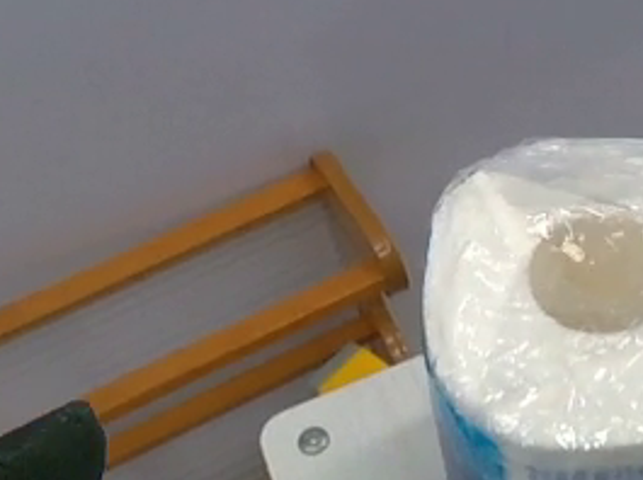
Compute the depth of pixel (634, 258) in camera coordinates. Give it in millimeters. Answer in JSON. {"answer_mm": 241}
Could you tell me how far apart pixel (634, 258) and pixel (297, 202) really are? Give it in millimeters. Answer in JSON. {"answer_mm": 319}
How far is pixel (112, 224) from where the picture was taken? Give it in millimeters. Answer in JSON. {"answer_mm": 529}
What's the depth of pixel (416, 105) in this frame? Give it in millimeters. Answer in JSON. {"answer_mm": 557}
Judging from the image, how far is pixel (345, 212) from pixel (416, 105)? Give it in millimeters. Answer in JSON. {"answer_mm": 86}
